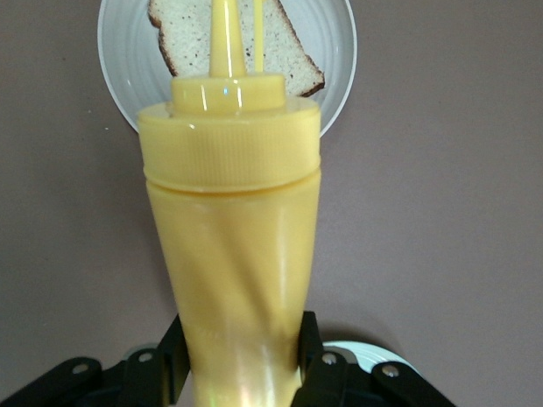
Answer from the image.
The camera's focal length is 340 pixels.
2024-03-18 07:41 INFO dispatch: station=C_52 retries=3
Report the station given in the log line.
The station is C_52.

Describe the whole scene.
A black gripper holds a yellow squeeze bottle with a pointed nozzle above a plain grey-brown surface. Behind the nozzle, a slice of bread lies on a white plate. Part of another pale, rounded object shows near the bottom, behind the gripper.

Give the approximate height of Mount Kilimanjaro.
About 5,895 metres

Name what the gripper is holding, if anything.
A yellow squeeze bottle

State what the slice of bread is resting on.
The slice of bread is on a white plate.

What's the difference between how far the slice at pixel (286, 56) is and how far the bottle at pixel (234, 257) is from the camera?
Approx. 173 millimetres

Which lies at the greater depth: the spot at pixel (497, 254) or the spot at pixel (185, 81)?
The spot at pixel (497, 254)

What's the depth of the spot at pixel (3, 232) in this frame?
Approx. 276 millimetres

